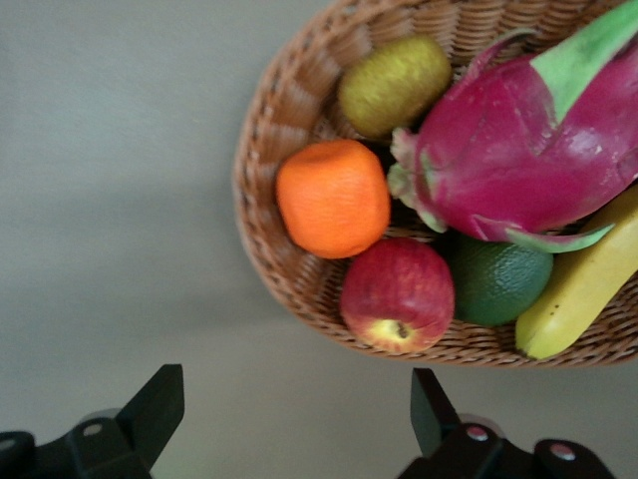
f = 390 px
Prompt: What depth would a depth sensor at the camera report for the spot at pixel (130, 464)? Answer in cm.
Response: 8.4

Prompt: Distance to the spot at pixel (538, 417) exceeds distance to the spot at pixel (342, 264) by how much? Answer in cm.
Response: 6.4

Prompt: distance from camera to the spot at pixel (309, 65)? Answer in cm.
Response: 22.4

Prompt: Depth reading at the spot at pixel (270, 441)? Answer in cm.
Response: 38.7

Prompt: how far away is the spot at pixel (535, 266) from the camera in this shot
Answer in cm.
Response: 24.7

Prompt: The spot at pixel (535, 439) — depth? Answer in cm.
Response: 37.3

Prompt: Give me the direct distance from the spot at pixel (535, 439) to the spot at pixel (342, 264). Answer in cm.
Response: 26.9

